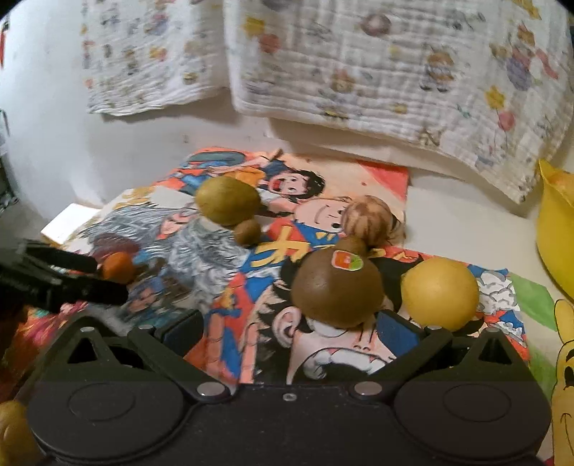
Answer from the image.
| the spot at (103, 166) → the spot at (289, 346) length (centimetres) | 83 |
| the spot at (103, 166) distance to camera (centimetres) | 67 |
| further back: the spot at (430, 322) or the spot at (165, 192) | spot at (165, 192) |
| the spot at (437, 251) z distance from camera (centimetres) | 25 |
